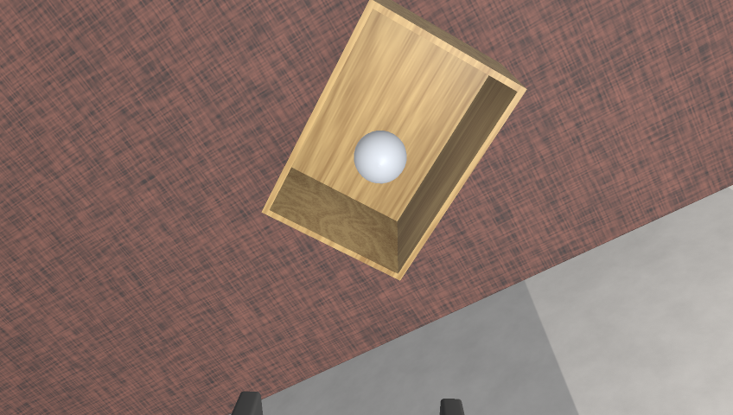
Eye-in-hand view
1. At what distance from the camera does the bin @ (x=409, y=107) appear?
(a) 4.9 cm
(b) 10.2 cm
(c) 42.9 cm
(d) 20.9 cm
(c) 42.9 cm
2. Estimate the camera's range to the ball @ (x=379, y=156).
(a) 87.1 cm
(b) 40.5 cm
(b) 40.5 cm
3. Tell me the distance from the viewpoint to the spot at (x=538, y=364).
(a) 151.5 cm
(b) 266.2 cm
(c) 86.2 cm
(c) 86.2 cm
